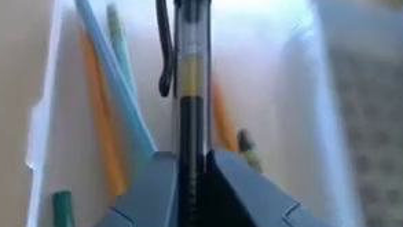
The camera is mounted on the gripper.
Given the spot at (9,119) and the black pen near (192,38), the farther one from the lens is the spot at (9,119).
The camera sees the box near (275,65) at a depth of 264 millimetres.
Seen from the camera, the spot at (252,111) lies at a depth of 242 millimetres.
The segment joining the box near (275,65) and the black pen near (192,38) has a length of 169 millimetres.
Looking through the camera, the spot at (238,63) is about 252 millimetres away.
The estimated depth of the spot at (106,17) from the camera is 227 millimetres.
